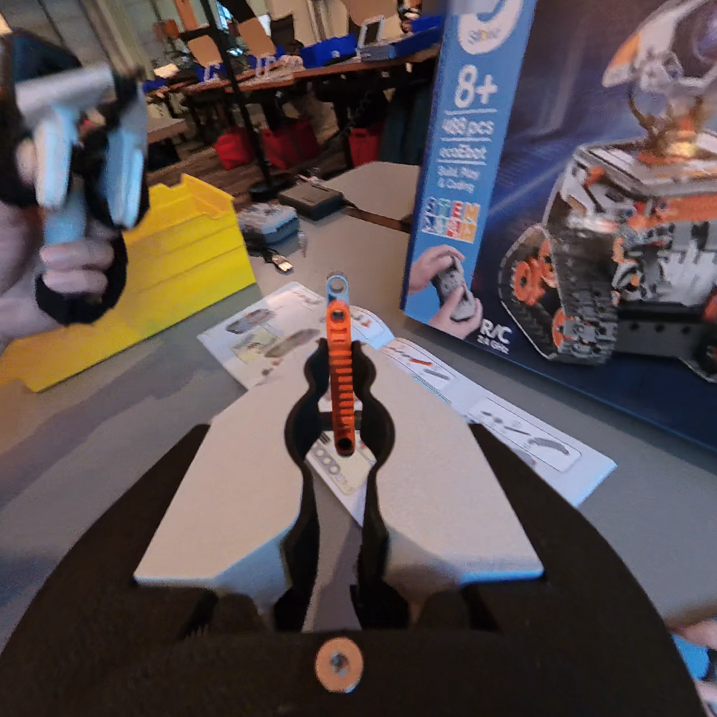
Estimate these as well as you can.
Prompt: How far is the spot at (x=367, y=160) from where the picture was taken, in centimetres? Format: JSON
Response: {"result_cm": 293.1}

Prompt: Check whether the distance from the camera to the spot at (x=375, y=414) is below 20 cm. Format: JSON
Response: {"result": true}

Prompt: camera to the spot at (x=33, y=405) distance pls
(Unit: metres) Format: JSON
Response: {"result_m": 0.408}

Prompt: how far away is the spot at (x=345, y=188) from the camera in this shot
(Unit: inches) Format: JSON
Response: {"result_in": 27.8}

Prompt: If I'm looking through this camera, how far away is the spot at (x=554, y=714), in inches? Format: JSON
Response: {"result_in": 1.8}

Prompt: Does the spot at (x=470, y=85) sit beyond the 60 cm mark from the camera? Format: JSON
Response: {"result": false}

